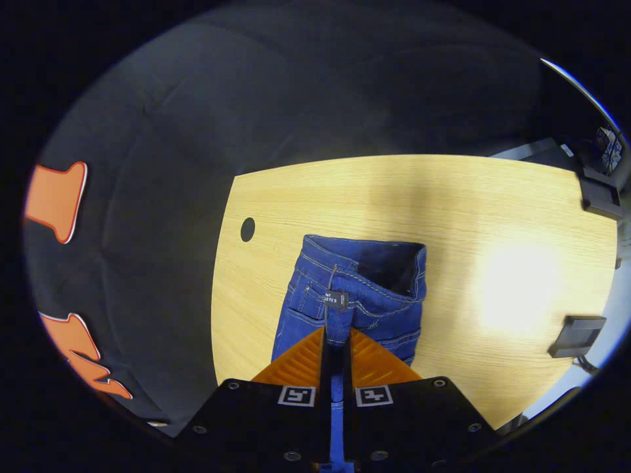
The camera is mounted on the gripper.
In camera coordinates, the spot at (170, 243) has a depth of 15.4 in.
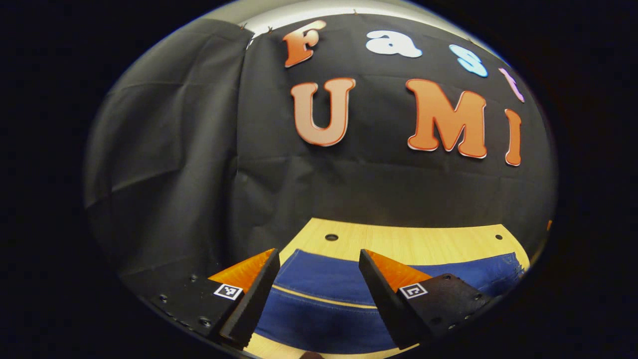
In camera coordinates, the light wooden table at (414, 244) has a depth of 21.7 in.
